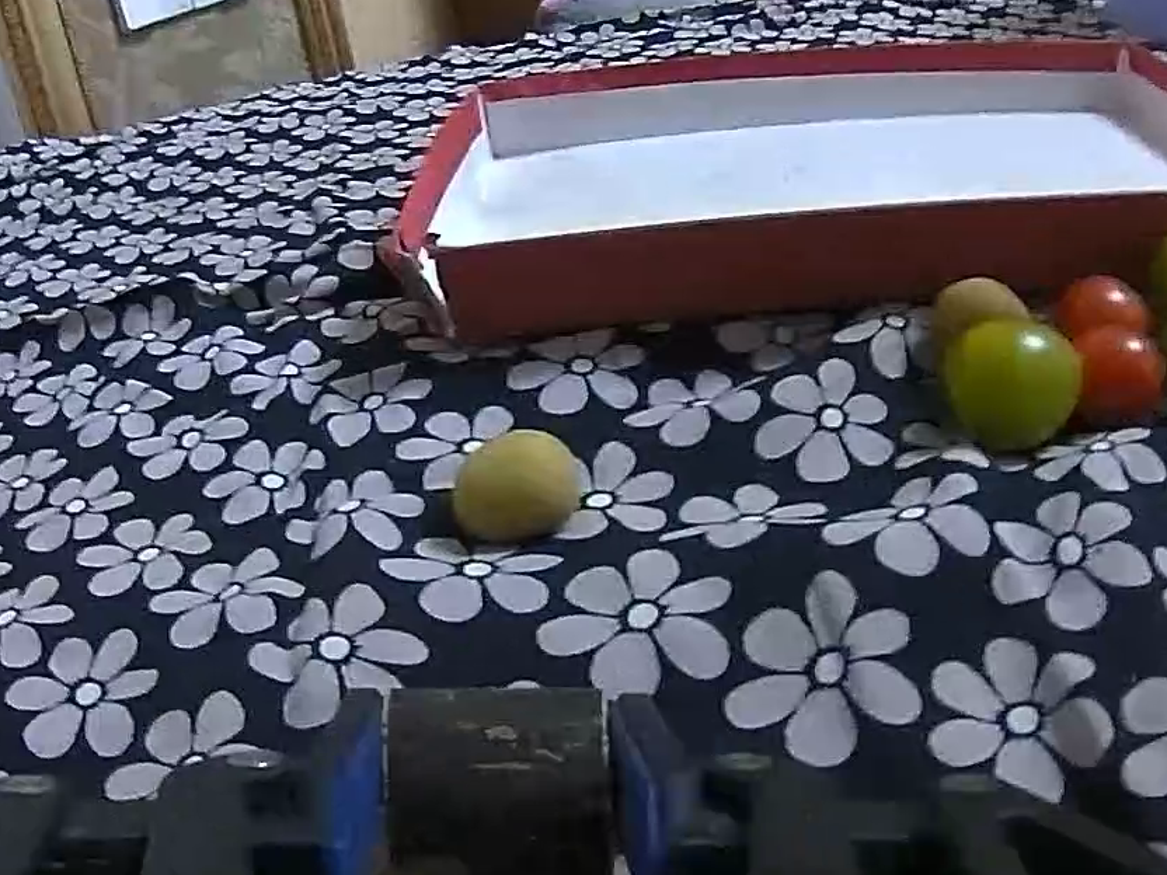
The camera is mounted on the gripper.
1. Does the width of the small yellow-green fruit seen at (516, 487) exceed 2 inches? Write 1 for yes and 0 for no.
0
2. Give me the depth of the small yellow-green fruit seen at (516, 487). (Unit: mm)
236 millimeters.
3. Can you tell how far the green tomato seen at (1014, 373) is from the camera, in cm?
22.6 centimeters.
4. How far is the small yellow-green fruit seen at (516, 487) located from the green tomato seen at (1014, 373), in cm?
12.1 centimeters.
